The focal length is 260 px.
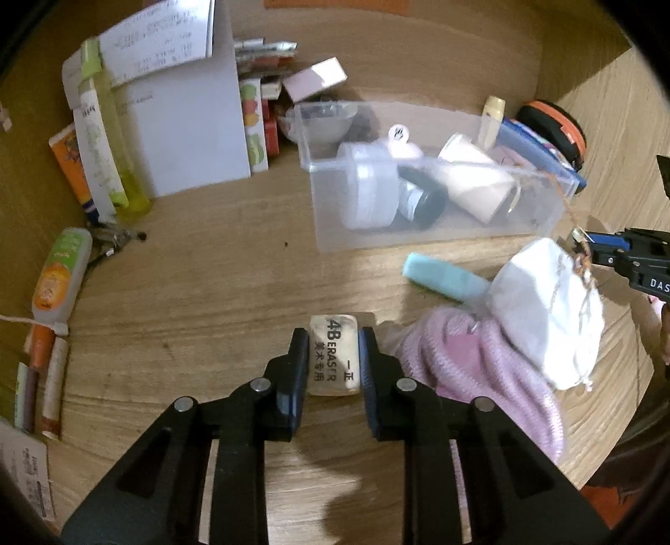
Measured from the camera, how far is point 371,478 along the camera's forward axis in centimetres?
9.0

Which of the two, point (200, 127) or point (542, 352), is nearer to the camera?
point (542, 352)

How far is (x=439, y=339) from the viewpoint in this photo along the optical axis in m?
0.116

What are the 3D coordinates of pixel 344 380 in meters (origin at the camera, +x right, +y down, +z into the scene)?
(0.005, 0.051, 0.112)

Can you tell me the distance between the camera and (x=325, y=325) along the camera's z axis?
0.127 meters

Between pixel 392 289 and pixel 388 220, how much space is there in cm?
4.7

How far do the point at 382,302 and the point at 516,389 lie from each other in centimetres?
9.7

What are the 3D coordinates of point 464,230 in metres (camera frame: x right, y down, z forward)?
(0.108, -0.033, 0.192)

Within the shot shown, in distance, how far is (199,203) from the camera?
9.23 inches

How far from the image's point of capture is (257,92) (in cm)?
21.2

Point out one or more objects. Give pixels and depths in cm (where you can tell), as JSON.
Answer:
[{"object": "white pouch", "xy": [549, 315]}, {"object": "bin", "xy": [436, 235], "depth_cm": 19.1}, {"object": "teal tube", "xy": [444, 277], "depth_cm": 15.7}]

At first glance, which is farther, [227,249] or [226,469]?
[227,249]

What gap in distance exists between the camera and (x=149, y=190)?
23.7cm

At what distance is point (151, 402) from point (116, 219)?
22.0 cm

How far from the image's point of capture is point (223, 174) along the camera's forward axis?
25.5 cm

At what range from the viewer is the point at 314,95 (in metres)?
0.261

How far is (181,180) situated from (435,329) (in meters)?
0.290

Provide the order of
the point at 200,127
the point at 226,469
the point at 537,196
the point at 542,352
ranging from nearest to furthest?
the point at 226,469, the point at 542,352, the point at 537,196, the point at 200,127
